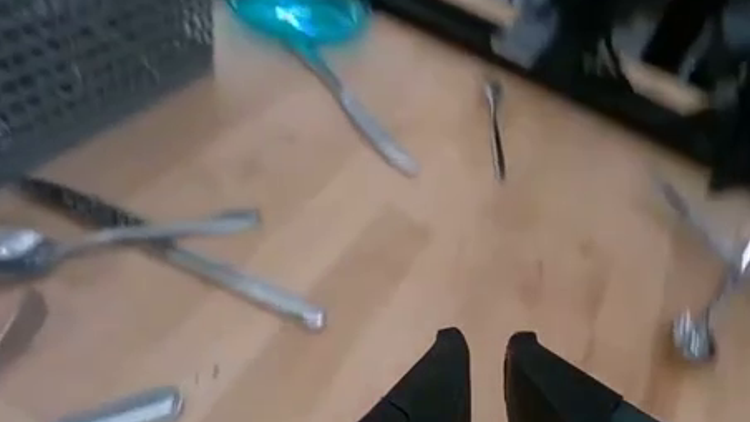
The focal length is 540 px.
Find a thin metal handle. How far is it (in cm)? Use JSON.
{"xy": [223, 274], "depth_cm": 35.0}
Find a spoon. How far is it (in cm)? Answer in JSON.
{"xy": [0, 251], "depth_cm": 30.0}
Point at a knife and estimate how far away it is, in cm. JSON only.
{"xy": [85, 208], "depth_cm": 35.4}
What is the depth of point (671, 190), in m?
0.543
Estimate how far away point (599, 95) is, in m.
0.594
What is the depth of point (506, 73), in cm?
61.2
